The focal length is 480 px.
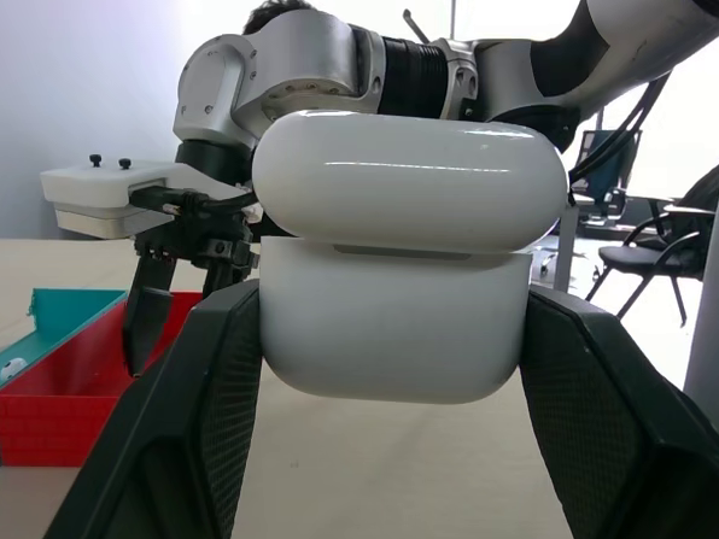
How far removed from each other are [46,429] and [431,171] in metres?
0.264

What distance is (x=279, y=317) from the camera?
8.7 cm

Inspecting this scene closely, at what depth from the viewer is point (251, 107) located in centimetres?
26.4

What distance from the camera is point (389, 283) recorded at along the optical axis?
85 mm

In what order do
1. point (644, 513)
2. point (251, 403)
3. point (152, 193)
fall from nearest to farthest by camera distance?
point (644, 513) → point (251, 403) → point (152, 193)

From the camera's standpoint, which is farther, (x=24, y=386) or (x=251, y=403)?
(x=24, y=386)

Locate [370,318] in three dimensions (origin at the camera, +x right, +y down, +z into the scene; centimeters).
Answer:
(0.2, 0.9, 8.5)

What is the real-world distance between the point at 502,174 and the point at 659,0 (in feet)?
0.789

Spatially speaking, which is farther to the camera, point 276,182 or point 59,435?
point 59,435

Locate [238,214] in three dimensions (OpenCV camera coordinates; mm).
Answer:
(-67, -31, 263)

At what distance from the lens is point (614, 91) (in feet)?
0.948

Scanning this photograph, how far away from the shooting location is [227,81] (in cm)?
26.5

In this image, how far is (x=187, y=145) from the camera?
0.275 m

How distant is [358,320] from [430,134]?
0.112 feet

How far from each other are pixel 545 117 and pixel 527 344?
0.829ft

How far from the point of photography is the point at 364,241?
0.080 metres

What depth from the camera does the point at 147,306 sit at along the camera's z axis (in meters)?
0.261

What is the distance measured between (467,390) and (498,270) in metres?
0.023

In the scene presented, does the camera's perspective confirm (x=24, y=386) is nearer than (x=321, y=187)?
No

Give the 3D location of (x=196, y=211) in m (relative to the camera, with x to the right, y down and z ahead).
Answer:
(-0.085, -0.030, 0.247)

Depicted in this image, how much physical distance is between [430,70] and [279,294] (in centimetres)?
24.2

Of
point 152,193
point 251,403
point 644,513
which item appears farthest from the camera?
point 152,193

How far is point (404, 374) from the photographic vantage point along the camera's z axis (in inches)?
3.45
